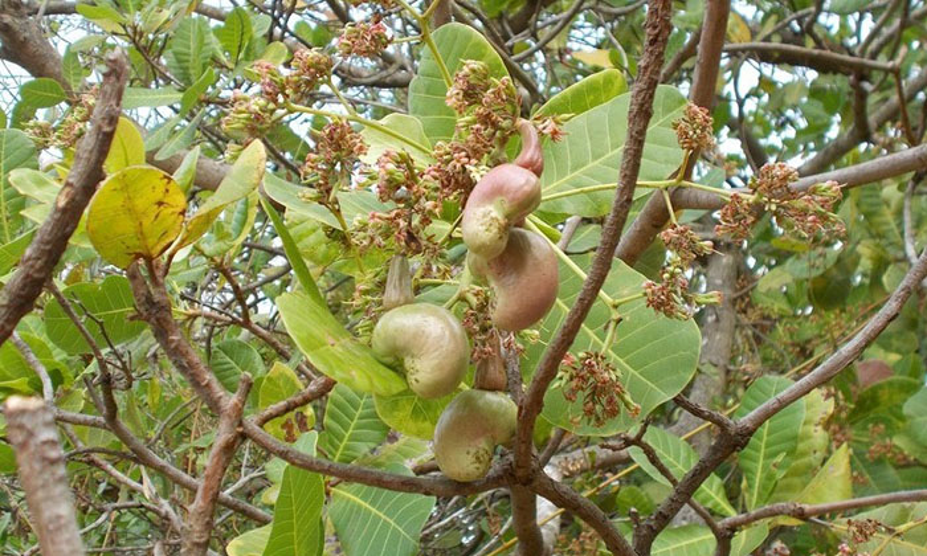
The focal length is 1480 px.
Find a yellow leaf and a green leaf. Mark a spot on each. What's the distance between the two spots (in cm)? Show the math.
Yellow leaf: at (135, 215), depth ≈ 54.9 cm
Green leaf: at (632, 352), depth ≈ 64.3 cm
Gap in the image plane ≈ 20.2 cm
Depth gap = 64.3 − 54.9 = 9.4 cm
Straight-line distance = √(gap in the image plane² + depth gap²) = √(20.2² + 9.4²) = 22.3 cm
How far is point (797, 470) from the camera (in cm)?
91.1
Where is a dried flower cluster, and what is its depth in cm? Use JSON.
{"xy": [784, 205], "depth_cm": 61.2}
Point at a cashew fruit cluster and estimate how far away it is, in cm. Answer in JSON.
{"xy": [509, 242], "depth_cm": 53.8}
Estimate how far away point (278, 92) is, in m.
0.62
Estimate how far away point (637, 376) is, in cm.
63.9
